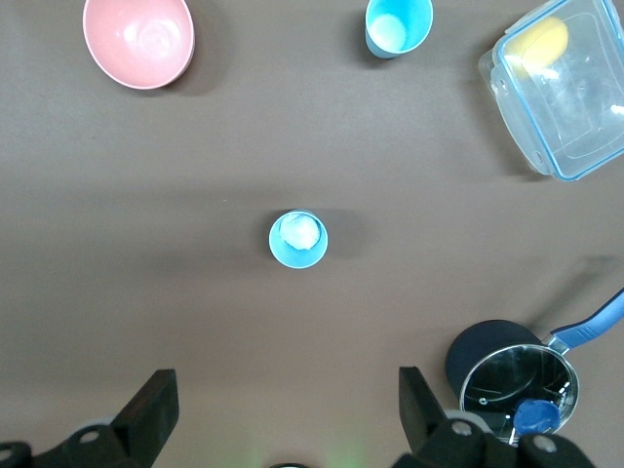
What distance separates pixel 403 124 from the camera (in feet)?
1.75

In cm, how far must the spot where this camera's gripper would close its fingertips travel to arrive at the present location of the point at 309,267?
42.3

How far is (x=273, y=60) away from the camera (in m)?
0.51

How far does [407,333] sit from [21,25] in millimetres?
711

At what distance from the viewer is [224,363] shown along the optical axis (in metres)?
0.63

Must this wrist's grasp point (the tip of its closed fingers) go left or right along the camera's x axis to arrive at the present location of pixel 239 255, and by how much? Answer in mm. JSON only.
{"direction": "left", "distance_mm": 105}

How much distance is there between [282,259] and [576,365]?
1.701 feet

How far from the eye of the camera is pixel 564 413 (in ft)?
1.80

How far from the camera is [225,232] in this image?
0.57m

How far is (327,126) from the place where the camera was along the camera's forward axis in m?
0.53

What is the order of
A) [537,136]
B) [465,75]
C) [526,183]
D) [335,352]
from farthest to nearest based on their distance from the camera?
[335,352], [526,183], [465,75], [537,136]

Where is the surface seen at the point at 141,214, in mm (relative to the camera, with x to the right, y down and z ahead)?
(-261, -31, 569)

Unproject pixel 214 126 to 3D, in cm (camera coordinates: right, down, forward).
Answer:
(-14.3, -15.6, 53.6)

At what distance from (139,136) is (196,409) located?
462 mm

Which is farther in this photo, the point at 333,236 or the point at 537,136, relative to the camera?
the point at 333,236

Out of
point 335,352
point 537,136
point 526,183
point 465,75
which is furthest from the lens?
point 335,352

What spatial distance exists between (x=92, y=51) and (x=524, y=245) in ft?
2.17

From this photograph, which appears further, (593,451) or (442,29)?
(593,451)

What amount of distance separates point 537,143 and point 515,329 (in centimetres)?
28.0

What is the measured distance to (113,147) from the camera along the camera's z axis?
54.5 centimetres

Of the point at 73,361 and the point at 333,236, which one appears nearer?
the point at 333,236

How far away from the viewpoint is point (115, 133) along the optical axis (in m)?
0.54

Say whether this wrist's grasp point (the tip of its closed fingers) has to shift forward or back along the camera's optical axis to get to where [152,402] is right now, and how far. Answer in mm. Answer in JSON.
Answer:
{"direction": "back", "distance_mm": 37}

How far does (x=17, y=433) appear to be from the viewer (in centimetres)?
66.9

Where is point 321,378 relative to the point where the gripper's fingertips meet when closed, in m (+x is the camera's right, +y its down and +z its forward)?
(0.022, 0.182, 0.470)

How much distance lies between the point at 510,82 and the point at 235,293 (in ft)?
1.59

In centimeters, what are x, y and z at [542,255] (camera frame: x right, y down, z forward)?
(35.1, 3.1, 57.6)
